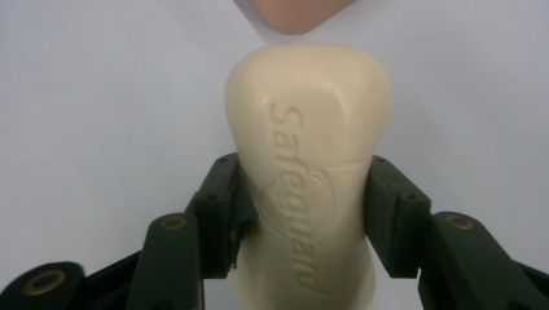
camera to point (291, 277) distance pls
Measure in cm. Roughly is fine. Reply in plain English.
Answer:
The camera sees point (291, 277) at a depth of 8 cm.
Give me the range from the camera to point (544, 168). Measure in cm. Roughly is fine. Reply in plain English.
Answer:
Along the camera's viewing axis, point (544, 168) is 15 cm out.
How far from the camera would you say point (176, 83) is? Measure in cm. Roughly is fine. Reply in plain English.
Answer:
Point (176, 83) lies at roughly 16 cm from the camera.
Looking at this photo, what's the depth of point (31, 235)? Measure in cm. Roughly is fine. Reply in plain English.
Answer:
The estimated depth of point (31, 235) from the camera is 16 cm.
